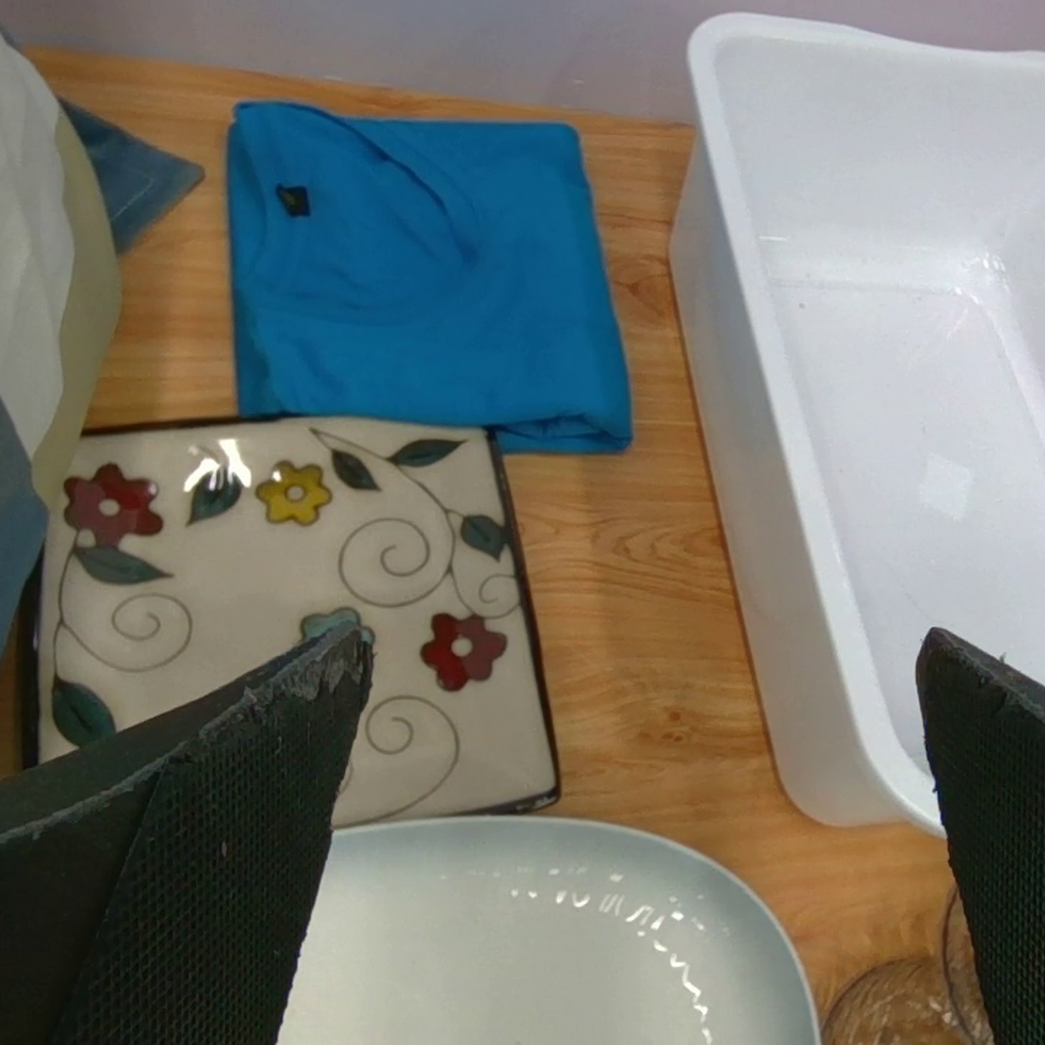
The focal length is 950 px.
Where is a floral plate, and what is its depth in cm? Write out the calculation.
Pixel: (270, 578)
Opposite edges: (39, 637), (532, 610)
Size in pixels = sqrt((532 - 39)**2 + (637 - 610)**2) = 494 px
Actual size ~ 21.6 cm
Distance = focal length * actual size / size in pixels = 950 * 21.6 / 494 = 41.5 cm
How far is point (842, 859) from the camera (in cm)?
45.9
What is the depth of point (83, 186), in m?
0.428
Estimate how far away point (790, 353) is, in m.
0.593
